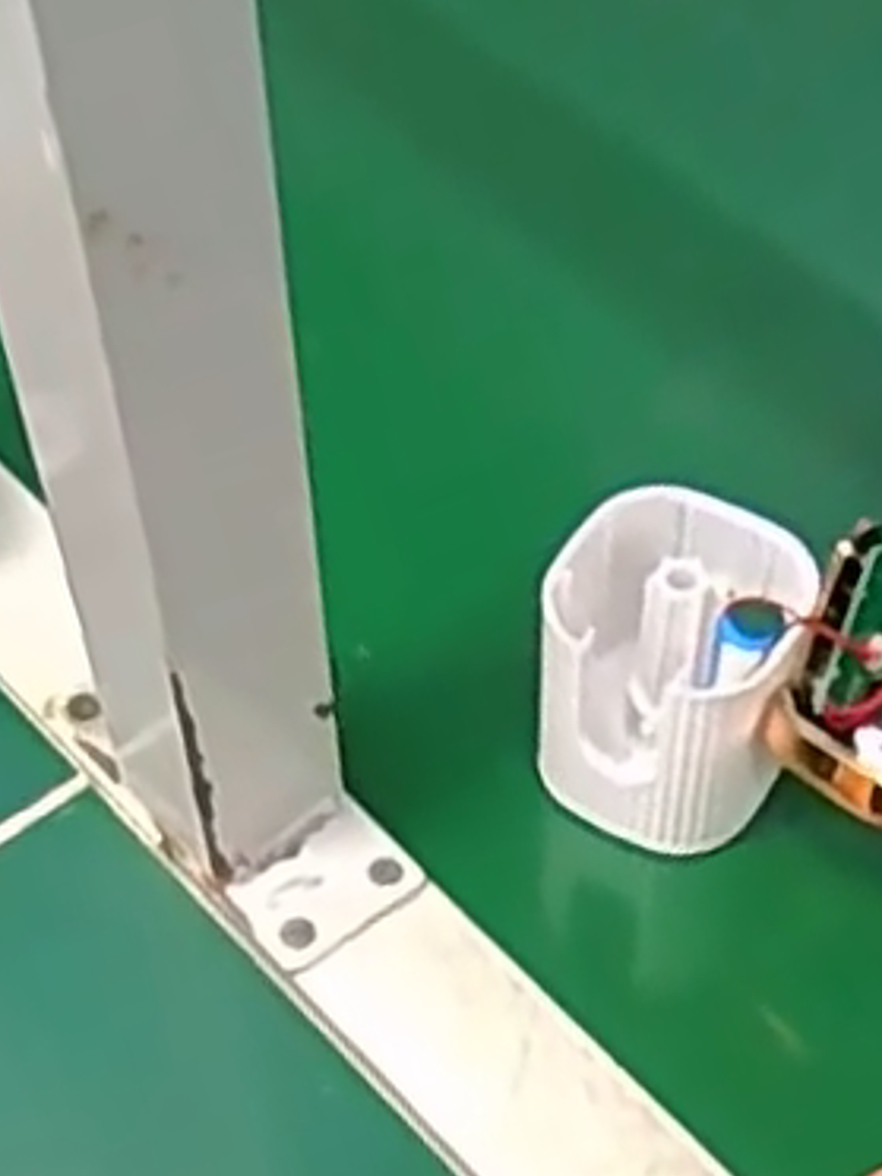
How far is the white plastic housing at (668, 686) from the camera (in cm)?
44.8
